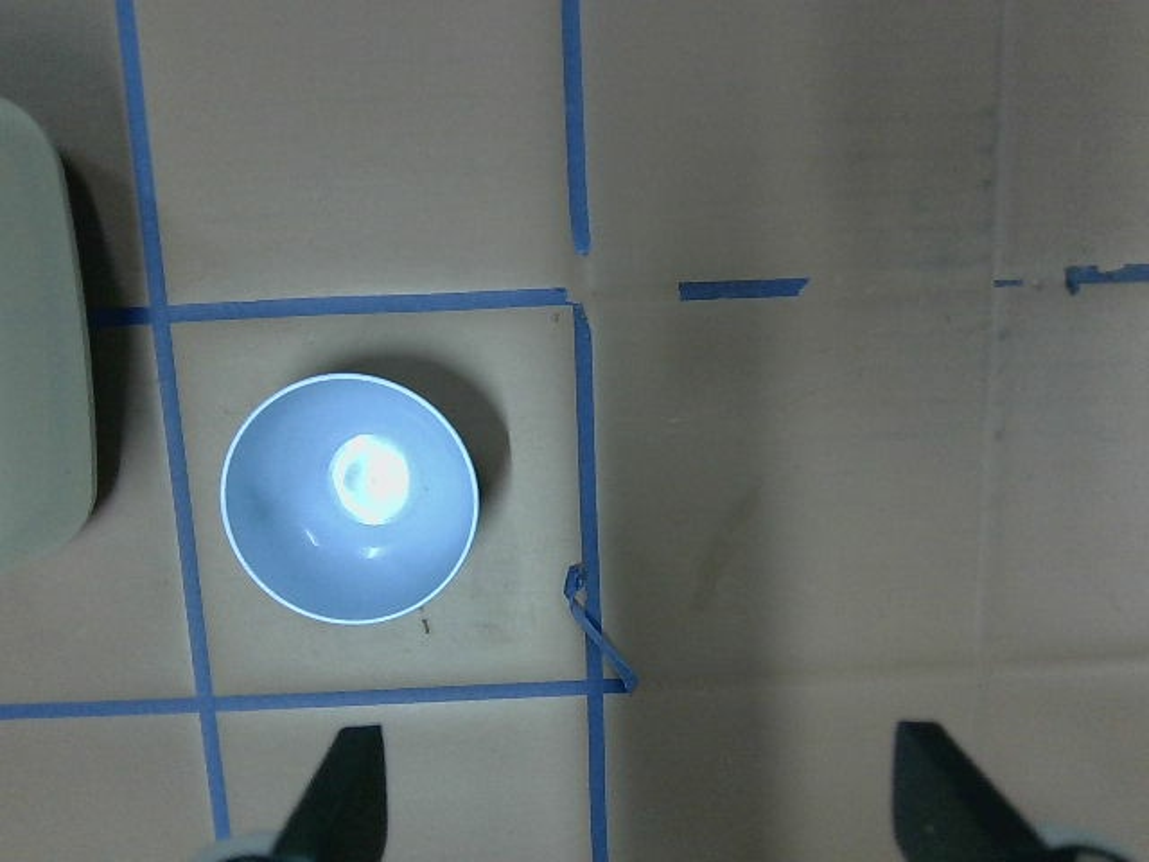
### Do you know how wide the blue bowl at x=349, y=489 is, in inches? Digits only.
5.3

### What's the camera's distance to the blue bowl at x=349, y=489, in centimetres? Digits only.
49.0

